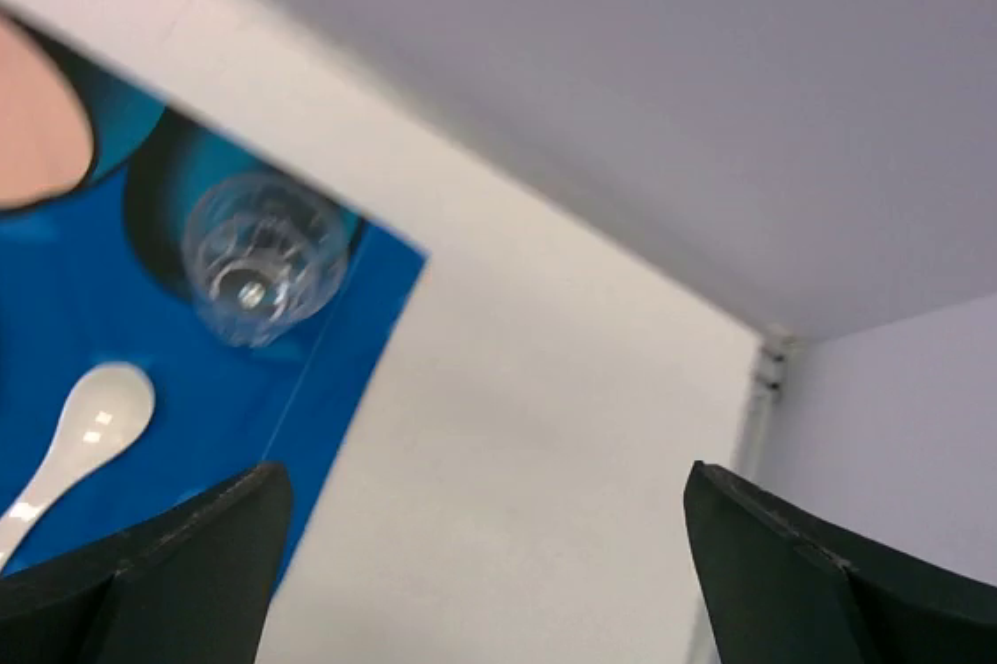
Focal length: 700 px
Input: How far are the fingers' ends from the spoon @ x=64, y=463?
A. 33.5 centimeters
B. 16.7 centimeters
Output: A
